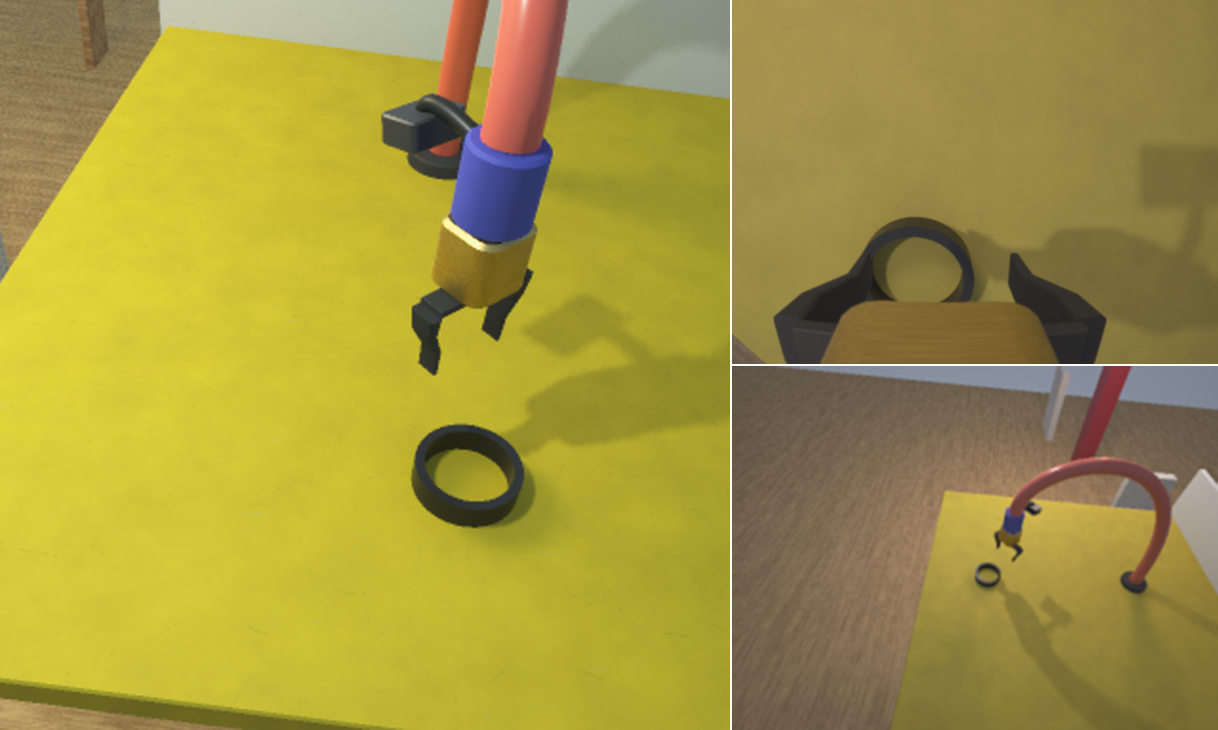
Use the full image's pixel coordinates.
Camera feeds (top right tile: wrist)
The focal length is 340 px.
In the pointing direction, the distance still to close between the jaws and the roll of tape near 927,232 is 3 inches.
